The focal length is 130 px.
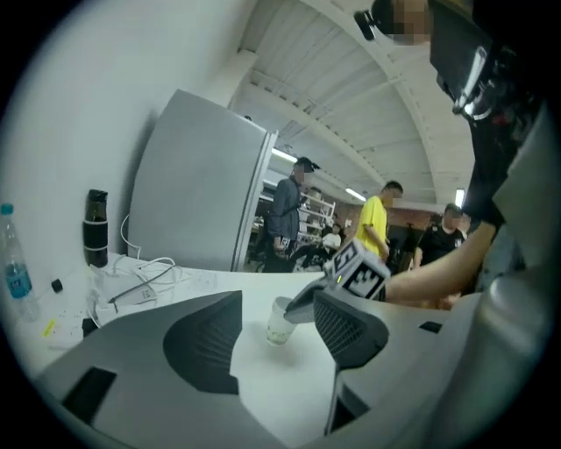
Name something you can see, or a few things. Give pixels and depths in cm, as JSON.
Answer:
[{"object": "cup", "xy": [279, 320], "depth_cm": 24.5}]

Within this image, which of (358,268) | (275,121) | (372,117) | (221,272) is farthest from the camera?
(275,121)

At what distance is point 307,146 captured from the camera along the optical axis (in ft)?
8.75

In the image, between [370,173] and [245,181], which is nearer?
[245,181]

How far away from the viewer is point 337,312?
0.218ft

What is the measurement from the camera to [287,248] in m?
1.21

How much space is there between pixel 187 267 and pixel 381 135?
292.3 centimetres

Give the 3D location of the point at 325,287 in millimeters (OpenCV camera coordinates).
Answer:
(86, 118, 228)

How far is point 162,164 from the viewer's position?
1.278ft

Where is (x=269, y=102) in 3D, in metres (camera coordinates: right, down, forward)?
(-0.157, -1.849, 1.569)

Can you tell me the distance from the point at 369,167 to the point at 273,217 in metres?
2.89

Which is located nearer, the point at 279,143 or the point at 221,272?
the point at 221,272

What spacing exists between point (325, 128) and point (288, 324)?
2.69 metres

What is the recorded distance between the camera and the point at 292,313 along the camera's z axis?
0.22m

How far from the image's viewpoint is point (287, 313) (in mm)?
231

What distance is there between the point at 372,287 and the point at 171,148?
2.379 feet

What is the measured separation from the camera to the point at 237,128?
1.704 feet

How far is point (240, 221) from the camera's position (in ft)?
2.07
